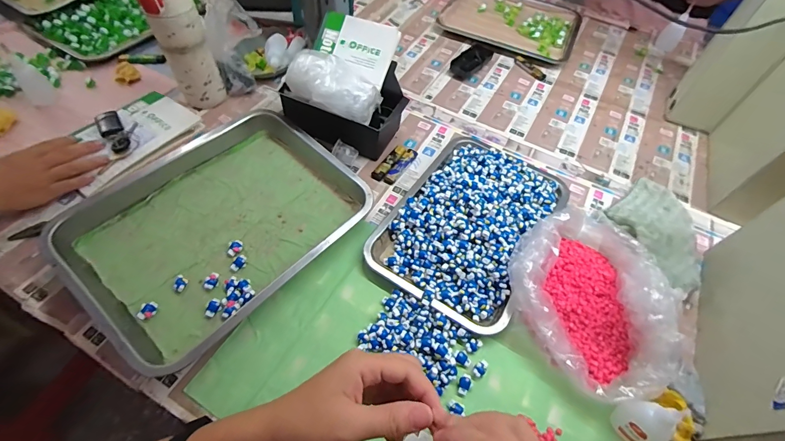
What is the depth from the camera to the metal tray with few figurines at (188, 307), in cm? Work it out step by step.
Edges: (93, 320), (311, 138)
Actual span across the line of sight ~ 38.8 cm
Span in pixels = sqrt((311 - 93)**2 + (320 - 138)**2) = 284 px
Focal length ~ 370 px
Distance = focal length * actual span / span in pixels = 370 * 38.8 / 284 = 50.5 cm
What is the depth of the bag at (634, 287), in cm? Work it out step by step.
Edges: (535, 225), (663, 390)
Actual span across the line of sight ~ 25.7 cm
Span in pixels = sqrt((663 - 535)**2 + (390 - 225)**2) = 209 px
Distance = focal length * actual span / span in pixels = 370 * 25.7 / 209 = 45.5 cm
